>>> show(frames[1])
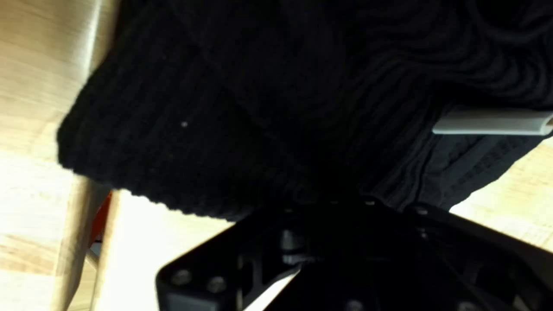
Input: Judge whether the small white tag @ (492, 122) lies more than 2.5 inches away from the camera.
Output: yes
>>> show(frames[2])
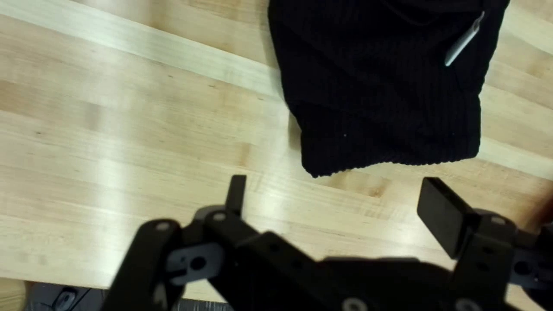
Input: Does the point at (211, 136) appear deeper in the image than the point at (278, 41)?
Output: yes
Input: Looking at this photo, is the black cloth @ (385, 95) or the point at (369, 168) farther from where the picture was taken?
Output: the point at (369, 168)
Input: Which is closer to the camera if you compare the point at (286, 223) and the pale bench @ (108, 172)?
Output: the pale bench @ (108, 172)
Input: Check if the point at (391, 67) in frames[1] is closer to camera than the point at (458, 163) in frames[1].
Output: yes
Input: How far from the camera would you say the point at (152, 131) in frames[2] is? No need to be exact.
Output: 12 inches
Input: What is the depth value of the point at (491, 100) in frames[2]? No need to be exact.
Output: 14 inches
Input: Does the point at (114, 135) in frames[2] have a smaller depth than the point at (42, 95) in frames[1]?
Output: no
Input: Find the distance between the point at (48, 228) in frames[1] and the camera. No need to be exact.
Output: 7 inches
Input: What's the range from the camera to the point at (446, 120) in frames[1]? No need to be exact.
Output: 6 inches
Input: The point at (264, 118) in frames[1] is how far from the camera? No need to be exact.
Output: 5 inches
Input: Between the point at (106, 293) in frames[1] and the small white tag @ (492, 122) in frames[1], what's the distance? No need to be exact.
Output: 10 inches
